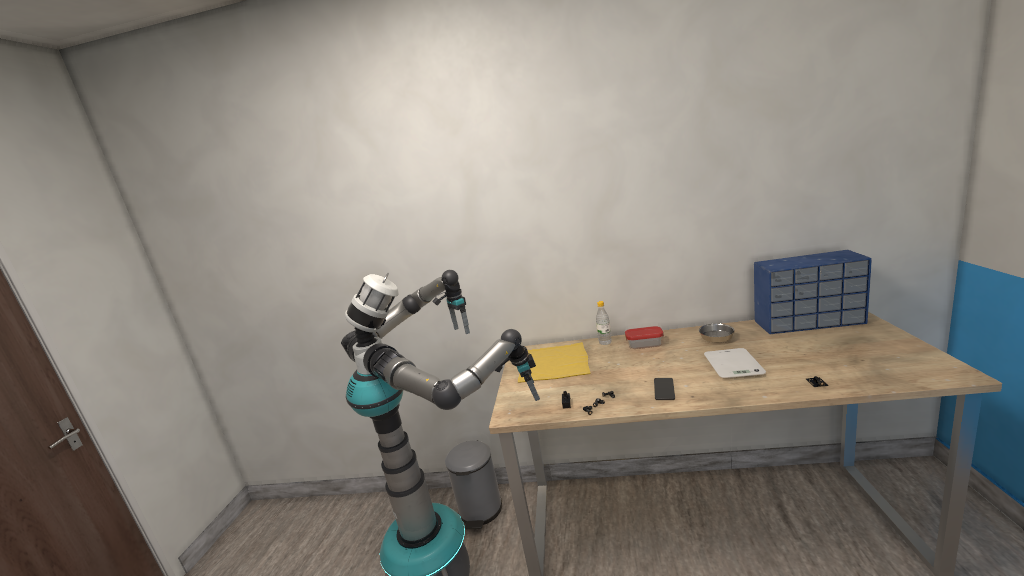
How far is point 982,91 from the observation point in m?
1.742

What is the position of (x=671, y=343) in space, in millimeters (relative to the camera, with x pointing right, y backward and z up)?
(749, -2036, -261)

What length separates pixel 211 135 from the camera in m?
2.144

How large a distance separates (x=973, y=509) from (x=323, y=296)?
10.645 feet

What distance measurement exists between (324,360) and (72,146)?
1.569 metres

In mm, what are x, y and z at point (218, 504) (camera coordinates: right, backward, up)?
(-1773, -2620, -1308)

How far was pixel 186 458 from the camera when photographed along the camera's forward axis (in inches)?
96.78

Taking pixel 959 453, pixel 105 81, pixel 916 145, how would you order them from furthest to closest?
pixel 105 81 → pixel 916 145 → pixel 959 453

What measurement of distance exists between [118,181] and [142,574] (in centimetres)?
200.2

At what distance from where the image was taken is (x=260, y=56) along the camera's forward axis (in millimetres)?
2005

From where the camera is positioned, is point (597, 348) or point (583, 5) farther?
point (597, 348)

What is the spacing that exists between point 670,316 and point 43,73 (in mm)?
3191

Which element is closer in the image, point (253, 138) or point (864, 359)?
point (864, 359)

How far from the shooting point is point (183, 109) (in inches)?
83.42

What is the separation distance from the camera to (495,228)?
2136mm

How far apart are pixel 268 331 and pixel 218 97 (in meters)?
1.220

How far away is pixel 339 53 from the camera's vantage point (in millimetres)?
1965

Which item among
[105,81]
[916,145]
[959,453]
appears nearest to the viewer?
[959,453]

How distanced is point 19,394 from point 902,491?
155.70 inches

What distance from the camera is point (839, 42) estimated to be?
1752 mm

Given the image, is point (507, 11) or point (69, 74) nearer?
point (507, 11)

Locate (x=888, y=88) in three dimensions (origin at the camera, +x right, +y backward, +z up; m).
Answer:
(1.548, -1.783, 0.820)

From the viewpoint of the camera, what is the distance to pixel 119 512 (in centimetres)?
210.0
